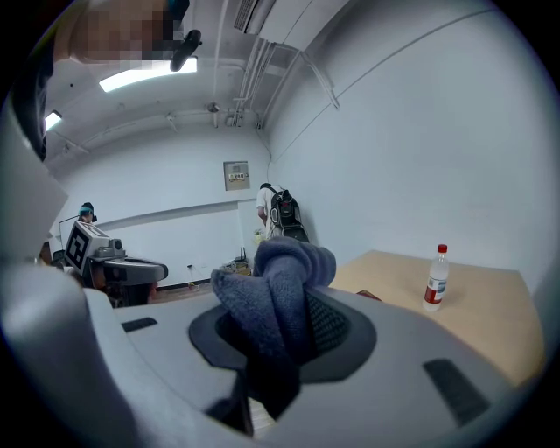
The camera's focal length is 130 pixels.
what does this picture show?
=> it's a wide-angle view from a gripper holding a bluish cloth, with a table, a bottle and a couple of people in a white-walled room.
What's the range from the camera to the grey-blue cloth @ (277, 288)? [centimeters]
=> 8
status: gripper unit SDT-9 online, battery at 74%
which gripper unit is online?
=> SDT-9
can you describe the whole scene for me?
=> a gripper is holding a grey-blue cloth in a plain white room with pipes and bright lights along the ceiling. a wooden table on the right has a clear bottle with a red cap on it. in the background, someone with a black backpack stands near the wall, and another person and some equipment are off to the left.
